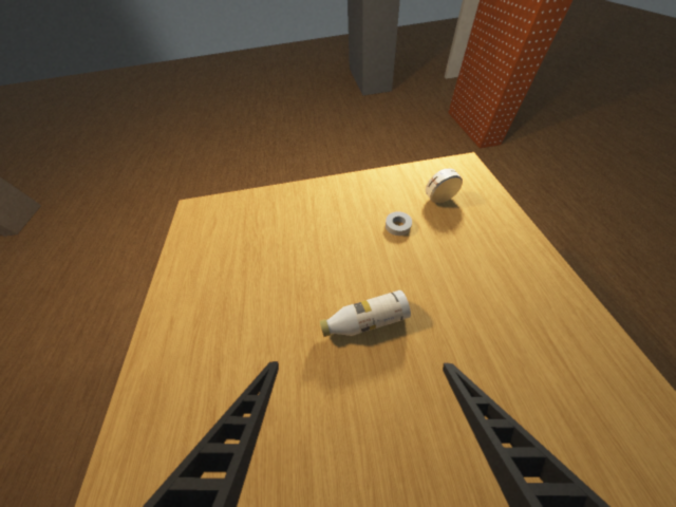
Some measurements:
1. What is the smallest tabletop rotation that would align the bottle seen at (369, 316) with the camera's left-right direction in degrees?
16
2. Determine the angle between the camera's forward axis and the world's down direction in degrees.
35
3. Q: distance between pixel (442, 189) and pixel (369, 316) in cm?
37
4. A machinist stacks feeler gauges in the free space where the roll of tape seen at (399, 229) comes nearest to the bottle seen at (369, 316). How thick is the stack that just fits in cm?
16
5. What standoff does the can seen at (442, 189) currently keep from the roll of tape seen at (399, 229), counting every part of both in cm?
8
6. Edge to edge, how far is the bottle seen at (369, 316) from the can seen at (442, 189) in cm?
28
